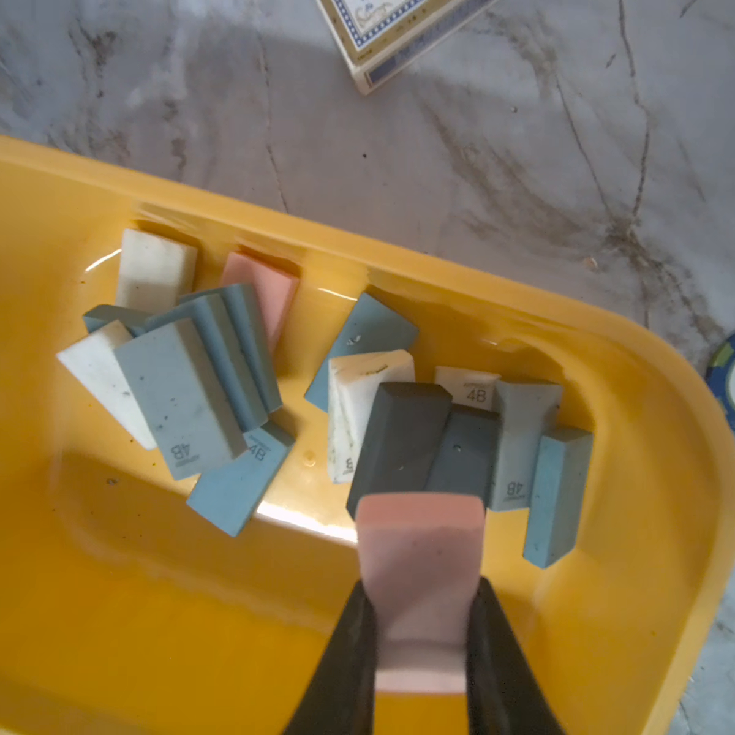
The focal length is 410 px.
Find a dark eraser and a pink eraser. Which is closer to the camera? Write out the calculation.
Dark eraser: pixel (413, 407), depth ~ 12.6 cm
Pink eraser: pixel (421, 531), depth ~ 8.0 cm
Comparison: 8.0 < 12.6
Closer: pink eraser
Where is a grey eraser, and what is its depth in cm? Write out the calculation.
Position in the image: (163, 361)
Edge pixels: (144, 416), (219, 383)
Size in pixels = sqrt((219 - 144)**2 + (416 - 383)**2) = 82 px
Physical size ~ 2.5 cm
Distance from the camera = focal length * physical size / size in pixels = 410 * 2.5 / 82 = 12.5 cm
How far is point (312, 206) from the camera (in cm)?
15.8
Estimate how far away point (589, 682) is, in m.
0.134
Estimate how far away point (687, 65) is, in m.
0.141
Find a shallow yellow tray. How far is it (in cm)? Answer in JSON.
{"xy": [49, 603], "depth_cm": 15.8}
